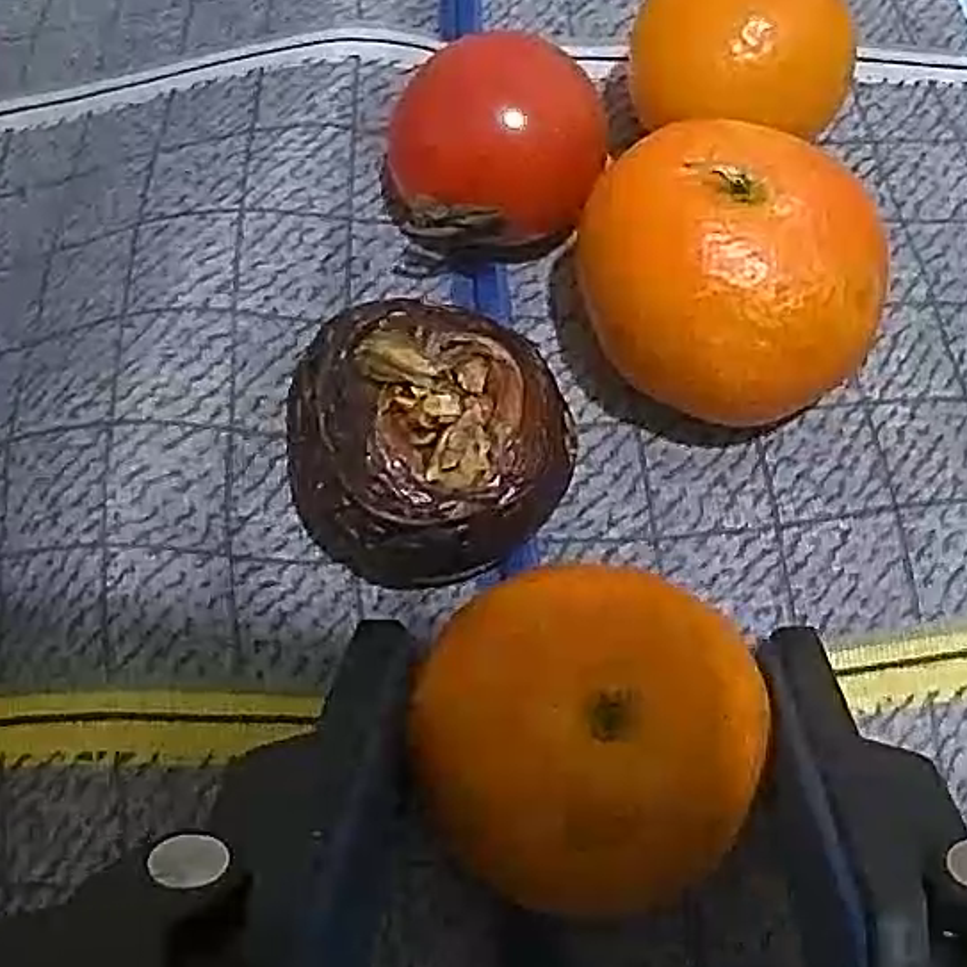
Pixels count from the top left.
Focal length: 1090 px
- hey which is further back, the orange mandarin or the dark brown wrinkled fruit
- the dark brown wrinkled fruit
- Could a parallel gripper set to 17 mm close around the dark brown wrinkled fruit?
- no
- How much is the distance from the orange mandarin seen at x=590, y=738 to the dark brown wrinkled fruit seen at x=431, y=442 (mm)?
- 40 mm
